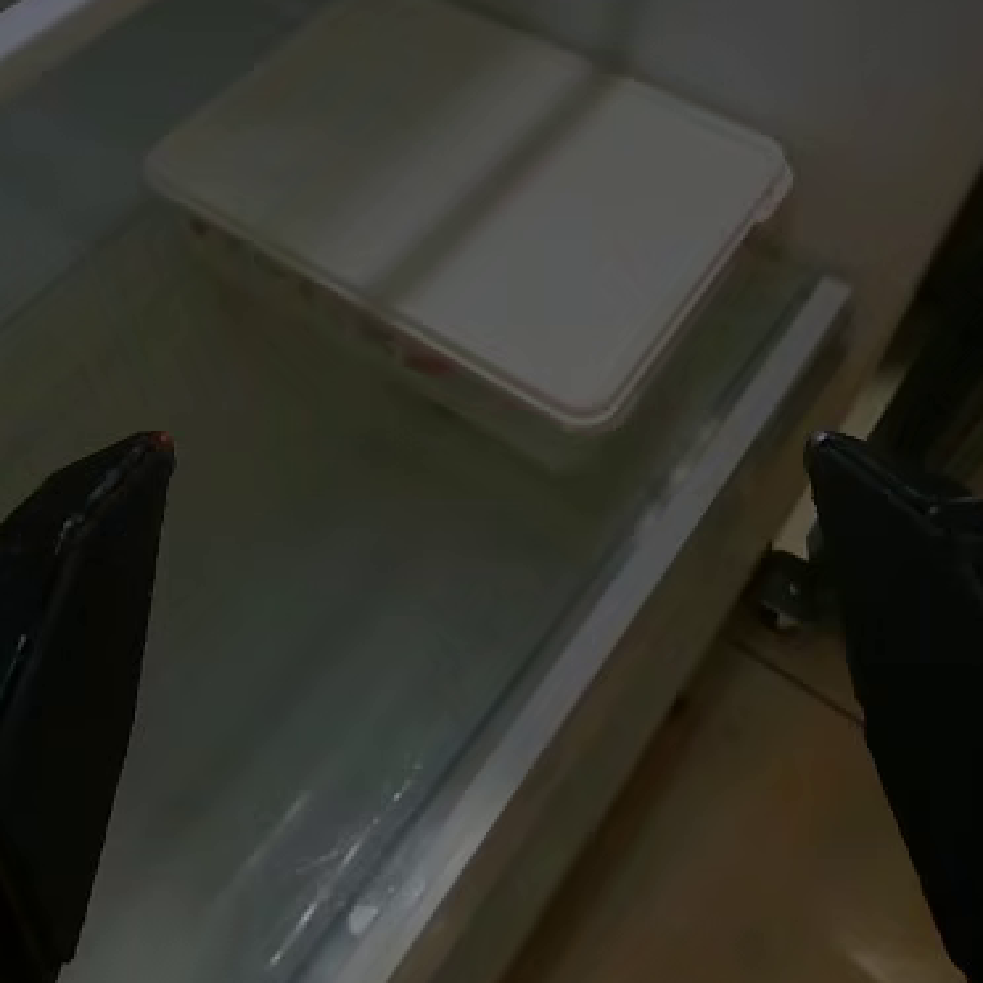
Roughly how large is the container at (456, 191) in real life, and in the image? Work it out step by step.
True span ≈ 13.9 cm
Endpoints: (362, 352), (545, 43)
Apparent span = sqrt((545 - 362)^2 + (352 - 43)^2) = 359 px
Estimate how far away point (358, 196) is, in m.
0.371
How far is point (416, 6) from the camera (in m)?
0.421
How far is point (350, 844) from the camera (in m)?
0.341
